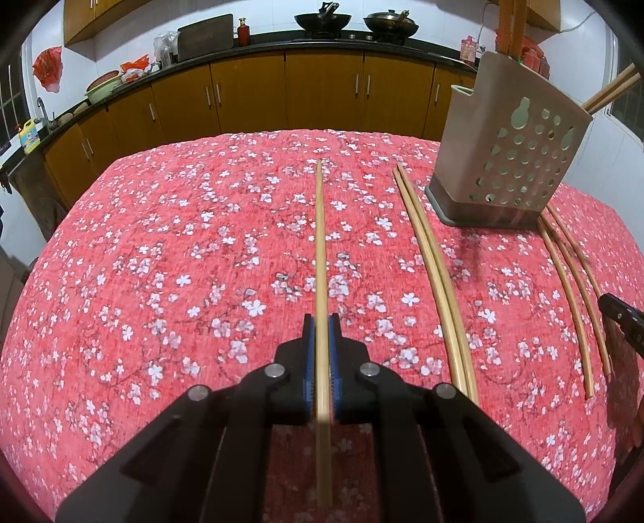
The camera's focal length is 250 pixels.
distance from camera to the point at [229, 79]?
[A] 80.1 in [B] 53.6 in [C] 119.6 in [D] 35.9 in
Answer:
[D] 35.9 in
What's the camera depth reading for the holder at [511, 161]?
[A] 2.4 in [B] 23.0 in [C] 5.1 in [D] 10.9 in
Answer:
[C] 5.1 in
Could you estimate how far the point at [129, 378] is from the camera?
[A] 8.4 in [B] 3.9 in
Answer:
[B] 3.9 in
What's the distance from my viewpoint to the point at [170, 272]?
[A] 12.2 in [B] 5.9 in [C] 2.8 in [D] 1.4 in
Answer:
[B] 5.9 in
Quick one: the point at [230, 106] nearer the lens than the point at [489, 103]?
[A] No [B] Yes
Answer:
[A] No
